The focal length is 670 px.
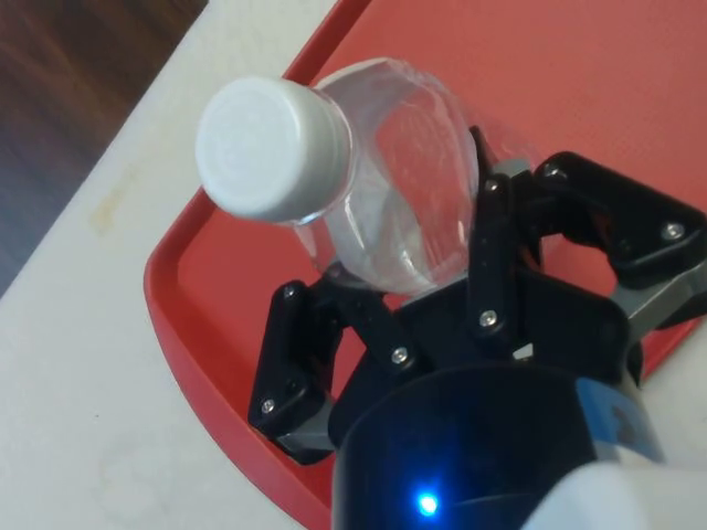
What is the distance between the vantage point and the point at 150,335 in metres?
0.446

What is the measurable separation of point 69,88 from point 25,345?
0.638 ft

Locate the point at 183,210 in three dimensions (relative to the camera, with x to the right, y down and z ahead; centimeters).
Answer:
(-10.8, -4.2, 42.3)

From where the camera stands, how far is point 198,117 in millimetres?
441

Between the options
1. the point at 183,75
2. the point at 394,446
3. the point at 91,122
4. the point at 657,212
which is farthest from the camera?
the point at 91,122

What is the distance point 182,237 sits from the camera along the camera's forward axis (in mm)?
430

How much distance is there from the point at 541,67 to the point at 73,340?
1.150 feet

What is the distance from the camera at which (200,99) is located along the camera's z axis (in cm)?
44.1

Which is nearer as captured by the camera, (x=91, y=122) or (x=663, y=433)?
(x=663, y=433)

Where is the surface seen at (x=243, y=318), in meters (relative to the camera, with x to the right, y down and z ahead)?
(-0.070, 0.026, 0.419)

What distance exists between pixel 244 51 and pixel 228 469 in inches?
10.41

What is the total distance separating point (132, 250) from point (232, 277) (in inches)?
3.22

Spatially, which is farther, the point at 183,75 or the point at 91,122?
the point at 91,122

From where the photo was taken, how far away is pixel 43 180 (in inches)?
20.43

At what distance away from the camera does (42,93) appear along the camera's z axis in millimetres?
524

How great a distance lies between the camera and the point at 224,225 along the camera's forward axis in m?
0.427

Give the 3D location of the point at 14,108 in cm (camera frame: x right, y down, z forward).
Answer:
(-26.8, -13.3, 53.4)

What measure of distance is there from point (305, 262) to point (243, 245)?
0.044 meters

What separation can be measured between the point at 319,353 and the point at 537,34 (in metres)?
0.250

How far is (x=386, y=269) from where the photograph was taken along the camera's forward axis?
0.569 ft

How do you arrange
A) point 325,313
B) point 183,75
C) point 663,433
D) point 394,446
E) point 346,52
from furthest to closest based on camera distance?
point 183,75, point 346,52, point 663,433, point 325,313, point 394,446

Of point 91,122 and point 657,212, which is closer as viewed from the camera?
point 657,212

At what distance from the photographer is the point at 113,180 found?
464 mm
